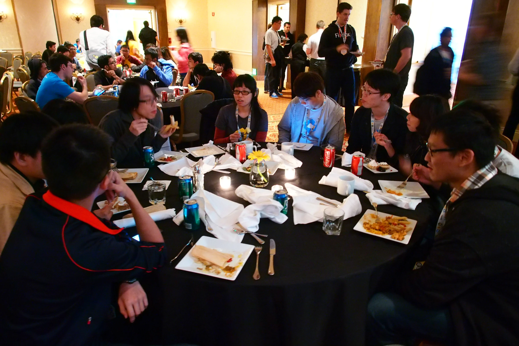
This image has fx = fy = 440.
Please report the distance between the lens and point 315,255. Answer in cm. 173.3
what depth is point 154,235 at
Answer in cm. 174.7
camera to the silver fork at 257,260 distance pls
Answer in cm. 168.0
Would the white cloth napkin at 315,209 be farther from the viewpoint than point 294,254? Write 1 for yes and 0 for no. 1
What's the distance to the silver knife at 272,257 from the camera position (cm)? 169.0
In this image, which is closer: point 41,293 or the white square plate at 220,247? point 41,293
